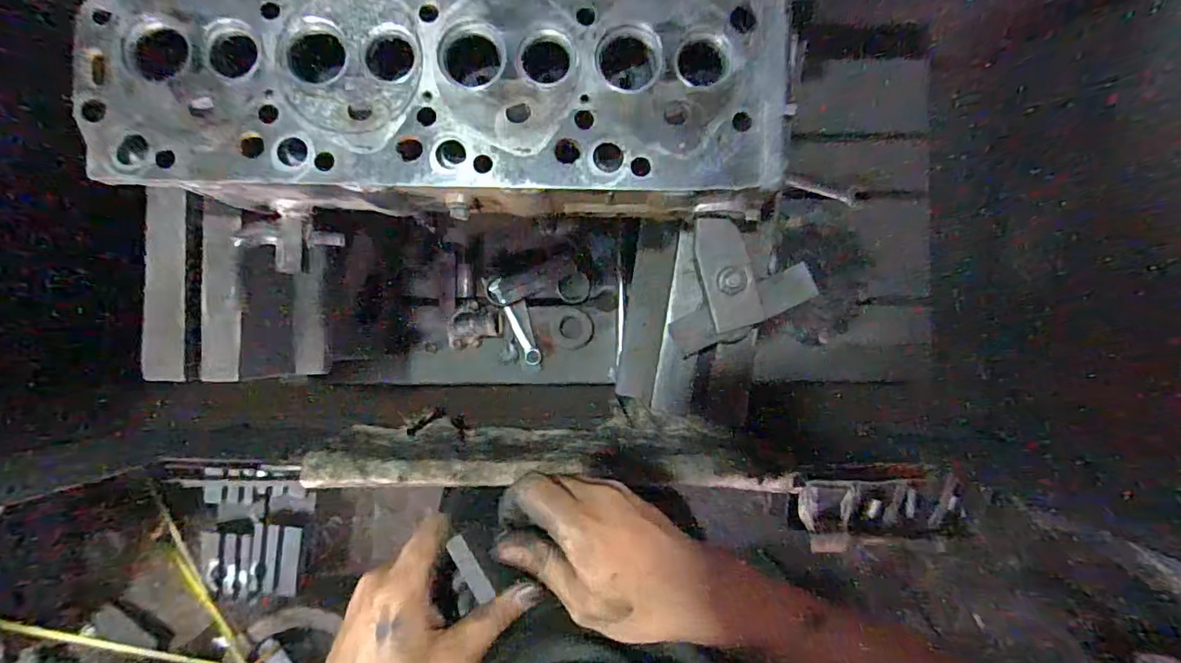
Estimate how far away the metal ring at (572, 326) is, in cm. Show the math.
Edges: (574, 308), (574, 350)
Real size parallel to the image plane ≈ 6.4 cm
Size in the image = 350 - 308 = 42 px
Focal length ≈ 520 px
Distance = focal length × real size / size in the image = 520 × 6.4 / 42 = 79.2 cm
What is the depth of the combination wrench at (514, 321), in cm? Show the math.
Edges: (495, 278), (541, 363)
Real size parallel to the image plane ≈ 14.5 cm
Size in the image = √((541 - 495)² + (363 - 278)²) = 97 px
Distance = focal length × real size / size in the image = 520 × 14.5 / 97 = 77.7 cm
